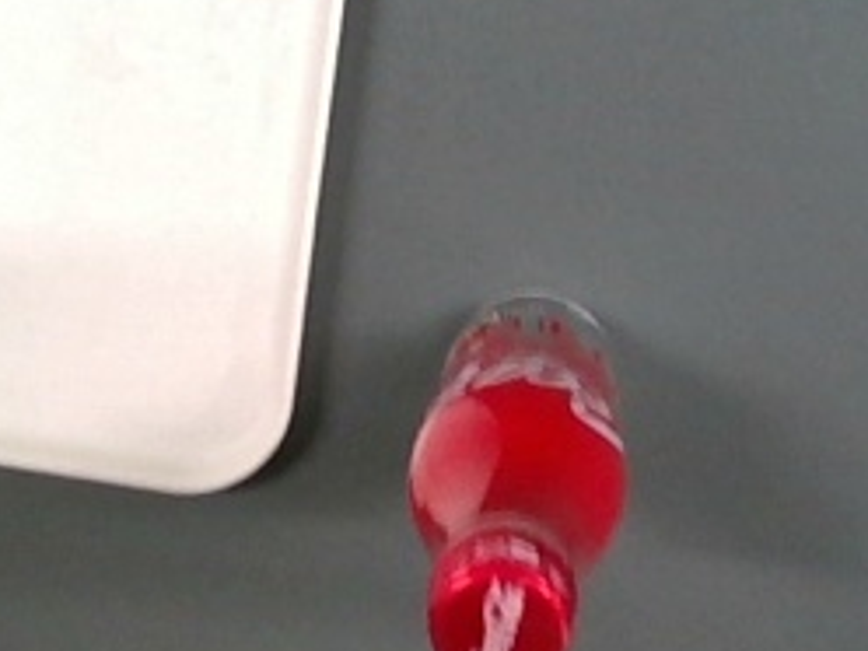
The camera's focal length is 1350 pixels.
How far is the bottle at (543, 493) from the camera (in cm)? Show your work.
Physical size ≈ 4.9 cm
Opposite edges: (411, 493), (624, 493)
Size in pixels = 624 - 411 = 213 px
Distance = focal length × physical size / size in pixels = 1350 × 4.9 / 213 = 31.1 cm
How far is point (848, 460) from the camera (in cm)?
43.4
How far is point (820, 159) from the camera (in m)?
0.412
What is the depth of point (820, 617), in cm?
44.6
